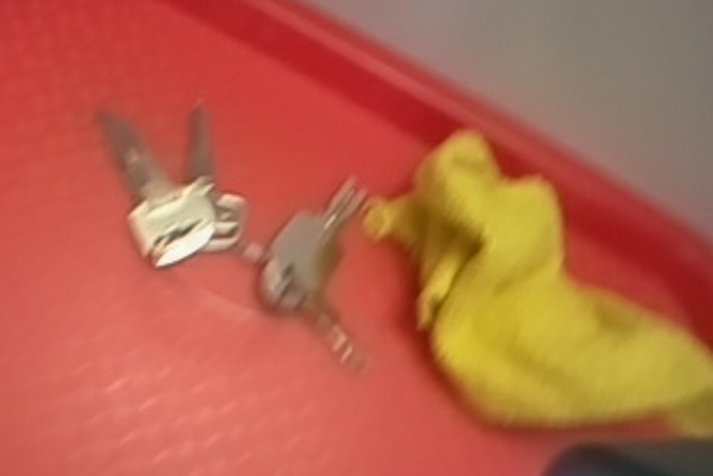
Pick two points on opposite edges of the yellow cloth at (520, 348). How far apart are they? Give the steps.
Real size ≈ 5.7 cm
Edge pixels: (467, 402), (586, 284)
Size in the image = √((586 − 467)² + (402 − 284)²) = 168 px
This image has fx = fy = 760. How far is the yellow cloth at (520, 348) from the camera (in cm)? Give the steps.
Distance from the camera = focal length × real size / size in the image = 760 × 5.7 / 168 = 25.8 cm
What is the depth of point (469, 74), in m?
0.278
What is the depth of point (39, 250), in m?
0.246
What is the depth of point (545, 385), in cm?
22.9
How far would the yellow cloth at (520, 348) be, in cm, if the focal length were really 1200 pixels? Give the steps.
Distance from the camera = focal length × real size / size in the image = 1200 × 5.7 / 168 = 40.7 cm
